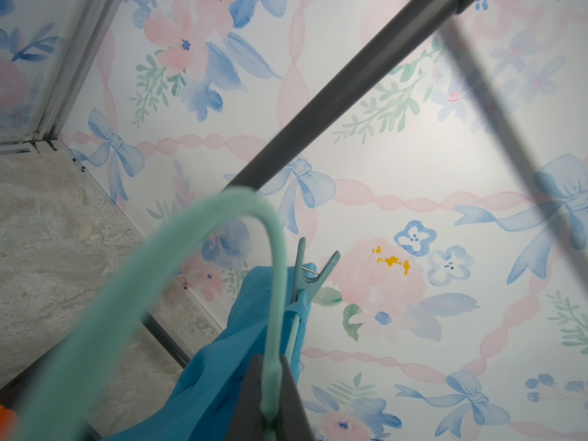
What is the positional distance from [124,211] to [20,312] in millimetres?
252

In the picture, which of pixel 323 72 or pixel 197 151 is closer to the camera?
pixel 323 72

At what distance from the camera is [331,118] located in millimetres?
179

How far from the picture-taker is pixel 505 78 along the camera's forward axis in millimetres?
358

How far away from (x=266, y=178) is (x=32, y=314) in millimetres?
402

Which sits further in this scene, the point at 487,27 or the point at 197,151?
the point at 197,151

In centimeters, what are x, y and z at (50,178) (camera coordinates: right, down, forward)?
(-46.4, -7.5, 42.4)

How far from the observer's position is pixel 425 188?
42.0 centimetres

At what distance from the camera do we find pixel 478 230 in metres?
0.43

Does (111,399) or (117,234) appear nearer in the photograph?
(111,399)

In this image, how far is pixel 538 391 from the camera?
19.69 inches

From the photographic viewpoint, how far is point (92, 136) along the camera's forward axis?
0.48 meters

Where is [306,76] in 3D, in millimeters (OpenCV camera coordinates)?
(17, -207, 389)

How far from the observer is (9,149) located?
400mm

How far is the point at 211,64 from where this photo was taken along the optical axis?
1.314 ft

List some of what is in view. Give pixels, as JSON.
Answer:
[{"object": "hanger", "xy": [237, 199]}]

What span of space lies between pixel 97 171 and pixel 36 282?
0.26 m

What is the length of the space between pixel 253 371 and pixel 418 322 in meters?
0.51
